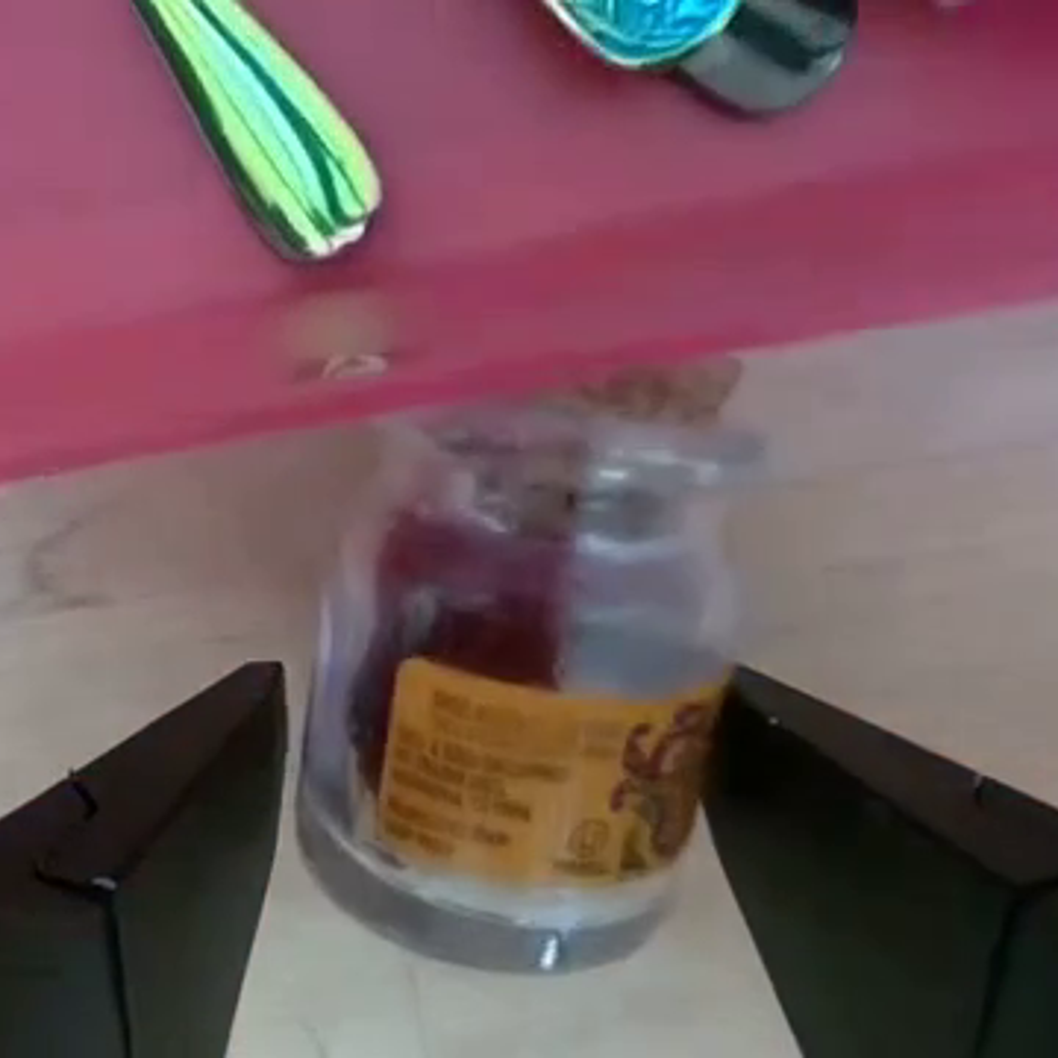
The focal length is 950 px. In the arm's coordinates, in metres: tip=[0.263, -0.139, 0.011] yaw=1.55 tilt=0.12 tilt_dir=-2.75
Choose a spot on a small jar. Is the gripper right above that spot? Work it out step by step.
Small jar: at (521, 721)
Where the gripper would land: (483, 699)
Offset right in the picture ≈ 0.002 m
Offset up in the picture ≈ 0.009 m, ignoring height (the point only appears below the landing spot because of the viewpoint)
Picture right, in the arm's axes = (cos(yaw), sin(yaw)) = (cos(1.55), sin(1.55)) = (0.021, 1.000)
Picture up, in the arm's axes = (-sin(yaw), cos(yaw)) = (-1.000, 0.021)
Move = offset right · picture right + offset up · picture up = 0.002 · (0.021, 1.000) + 0.009 · (-1.000, 0.021) = (-0.009, 0.002) m
Target = tip + move = (0.263, -0.139) + (-0.009, 0.002) = (0.254, -0.137) m
Distance to move = √((-0.009)² + 0.002²) = 0.009 m
Lined up (within 0.02 m)? 0.009 < 0.02, so yes
